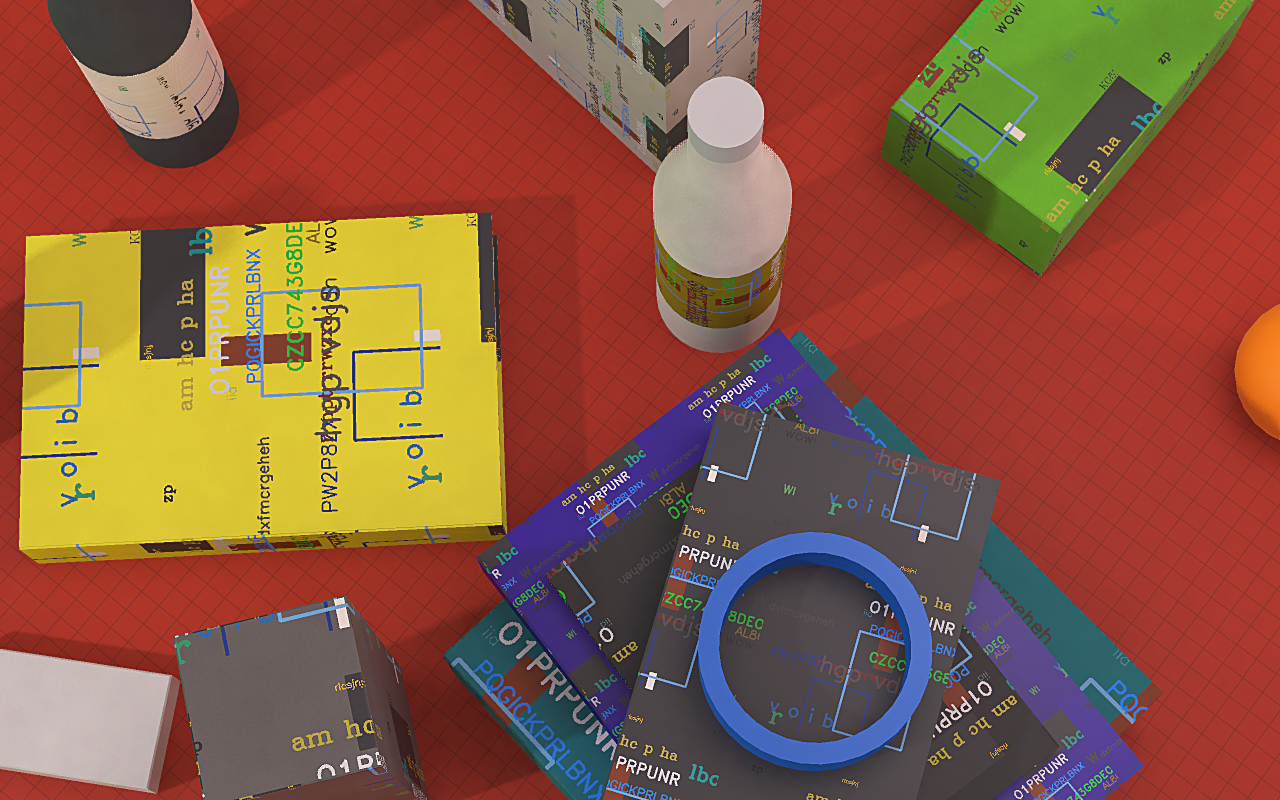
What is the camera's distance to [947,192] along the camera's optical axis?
112.8 cm

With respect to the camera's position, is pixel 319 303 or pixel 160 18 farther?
pixel 319 303

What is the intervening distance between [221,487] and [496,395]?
13.4cm

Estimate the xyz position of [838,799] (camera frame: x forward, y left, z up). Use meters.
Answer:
(0.931, -0.079, -0.159)

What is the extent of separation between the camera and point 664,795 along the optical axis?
3.059ft

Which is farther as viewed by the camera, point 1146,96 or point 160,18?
point 1146,96

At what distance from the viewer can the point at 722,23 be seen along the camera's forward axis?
1.029 m

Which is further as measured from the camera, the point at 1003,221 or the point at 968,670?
the point at 1003,221

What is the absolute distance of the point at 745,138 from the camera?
90.9cm

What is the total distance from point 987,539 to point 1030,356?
0.131m

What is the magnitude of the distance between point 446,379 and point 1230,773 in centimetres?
40.5

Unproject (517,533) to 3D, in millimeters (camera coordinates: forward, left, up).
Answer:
(1003, 53, -57)

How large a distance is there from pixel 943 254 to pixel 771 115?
0.363ft

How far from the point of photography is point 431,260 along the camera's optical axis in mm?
1107

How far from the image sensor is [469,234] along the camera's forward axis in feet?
3.641

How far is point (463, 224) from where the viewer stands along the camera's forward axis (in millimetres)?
1111

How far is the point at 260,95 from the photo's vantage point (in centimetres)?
116.7

